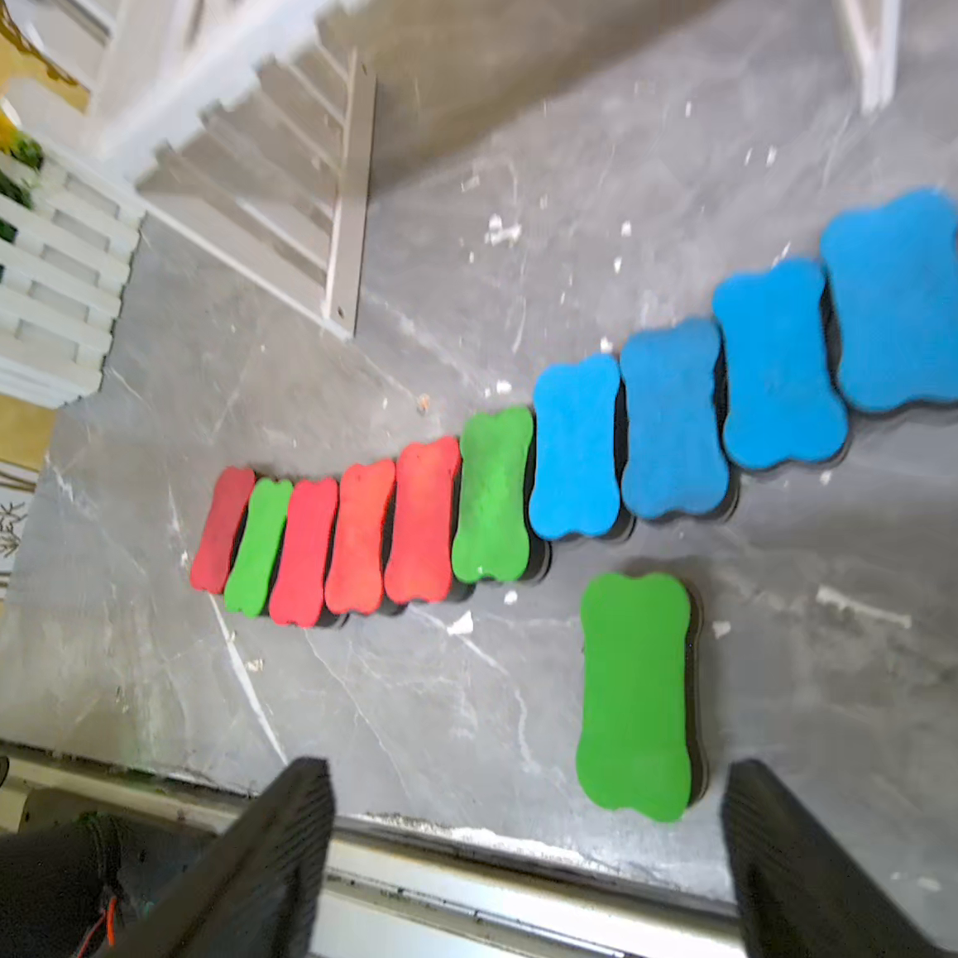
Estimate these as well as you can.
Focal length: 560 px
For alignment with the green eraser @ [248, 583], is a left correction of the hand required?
Yes.
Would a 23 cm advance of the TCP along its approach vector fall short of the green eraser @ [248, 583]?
No.
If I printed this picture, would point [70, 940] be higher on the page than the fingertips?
No.
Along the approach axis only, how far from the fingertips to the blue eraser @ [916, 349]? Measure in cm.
Roughly 10.6 cm ahead of the tips.
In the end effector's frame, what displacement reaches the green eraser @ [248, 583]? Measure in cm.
It's 14.4 cm left, 9.4 cm down and 17.7 cm forward.
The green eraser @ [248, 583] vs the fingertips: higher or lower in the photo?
The green eraser @ [248, 583] is higher in the photo.
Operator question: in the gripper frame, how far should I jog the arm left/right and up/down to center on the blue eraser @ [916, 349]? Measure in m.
The in-plane displacement from the gripper axis to the blue eraser @ [916, 349] amounts to 0.120 m right and 0.043 m up.
